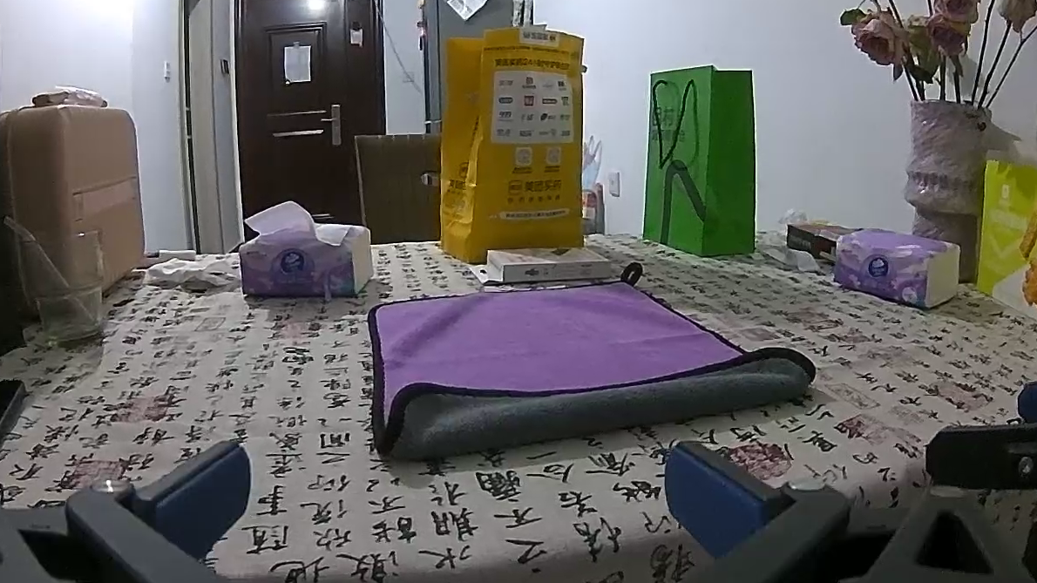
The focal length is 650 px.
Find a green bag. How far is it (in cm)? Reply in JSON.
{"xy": [702, 184], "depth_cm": 86.6}
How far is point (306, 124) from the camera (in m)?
4.895
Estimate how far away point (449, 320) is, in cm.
59.3
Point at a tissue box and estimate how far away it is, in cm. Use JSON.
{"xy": [896, 267], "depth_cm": 60.9}
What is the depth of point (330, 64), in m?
4.841
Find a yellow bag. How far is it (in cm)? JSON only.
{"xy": [513, 113], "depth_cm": 80.8}
